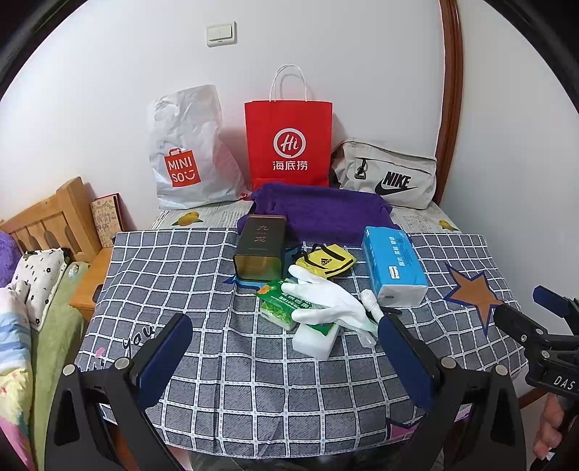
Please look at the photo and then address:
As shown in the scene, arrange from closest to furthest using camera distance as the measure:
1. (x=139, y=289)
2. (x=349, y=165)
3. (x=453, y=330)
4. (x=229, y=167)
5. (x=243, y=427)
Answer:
(x=243, y=427) → (x=453, y=330) → (x=139, y=289) → (x=229, y=167) → (x=349, y=165)

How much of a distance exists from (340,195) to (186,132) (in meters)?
0.437

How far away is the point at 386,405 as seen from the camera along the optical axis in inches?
8.30

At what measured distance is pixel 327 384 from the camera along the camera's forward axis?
247 mm

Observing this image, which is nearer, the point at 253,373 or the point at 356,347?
the point at 253,373

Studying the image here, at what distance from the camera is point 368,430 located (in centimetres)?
19.0

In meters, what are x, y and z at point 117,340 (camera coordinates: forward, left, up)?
(0.267, 0.278, -0.145)

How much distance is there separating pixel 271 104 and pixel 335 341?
542mm

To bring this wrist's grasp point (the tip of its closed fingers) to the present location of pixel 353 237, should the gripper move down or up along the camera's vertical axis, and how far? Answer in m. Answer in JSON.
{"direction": "up", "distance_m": 0.065}

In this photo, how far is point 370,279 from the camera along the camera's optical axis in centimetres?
37.1

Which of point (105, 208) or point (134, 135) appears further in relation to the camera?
point (105, 208)

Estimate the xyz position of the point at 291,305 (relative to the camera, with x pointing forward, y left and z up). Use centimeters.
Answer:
(30.2, -0.8, -7.4)

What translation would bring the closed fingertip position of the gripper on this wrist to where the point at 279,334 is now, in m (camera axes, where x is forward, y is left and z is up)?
(0.173, 0.009, -0.084)

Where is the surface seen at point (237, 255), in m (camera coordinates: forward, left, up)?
(0.352, 0.077, -0.007)

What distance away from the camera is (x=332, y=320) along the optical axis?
0.880ft

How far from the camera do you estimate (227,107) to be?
56.2 cm

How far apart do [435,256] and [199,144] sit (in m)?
0.609

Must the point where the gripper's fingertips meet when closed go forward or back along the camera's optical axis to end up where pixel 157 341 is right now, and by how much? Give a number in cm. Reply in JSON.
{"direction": "back", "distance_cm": 5.5}

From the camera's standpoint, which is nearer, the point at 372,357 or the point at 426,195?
the point at 372,357

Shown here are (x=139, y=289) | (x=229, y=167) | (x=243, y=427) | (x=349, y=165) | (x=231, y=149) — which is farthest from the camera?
(x=231, y=149)

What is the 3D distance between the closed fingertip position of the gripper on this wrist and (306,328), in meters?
0.162

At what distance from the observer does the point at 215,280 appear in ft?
1.228

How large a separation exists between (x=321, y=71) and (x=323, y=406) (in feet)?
2.605

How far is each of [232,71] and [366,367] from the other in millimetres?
781

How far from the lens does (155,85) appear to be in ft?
1.537

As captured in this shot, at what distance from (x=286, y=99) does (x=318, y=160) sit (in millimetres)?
231

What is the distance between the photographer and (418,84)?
0.513 meters
